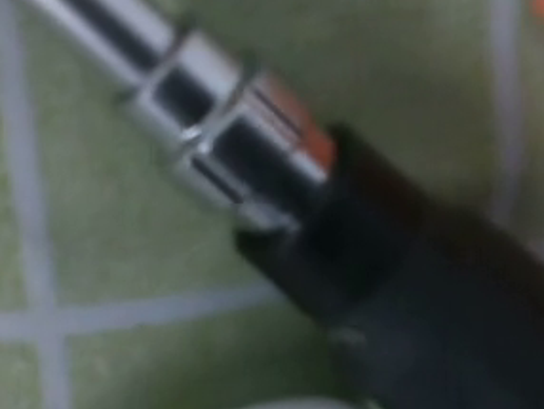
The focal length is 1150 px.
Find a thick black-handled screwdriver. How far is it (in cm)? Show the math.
Location: (468, 343)
Edge pixels: (329, 338), (438, 206)
Apparent size = sqrt((438 - 329)^2 + (338 - 206)^2) = 171 px
Real size ≈ 1.6 cm
Distance = focal length * real size / apparent size = 1150 * 1.6 / 171 = 10.8 cm
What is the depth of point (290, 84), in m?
0.108
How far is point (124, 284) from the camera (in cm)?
11.1
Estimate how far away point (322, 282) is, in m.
0.104
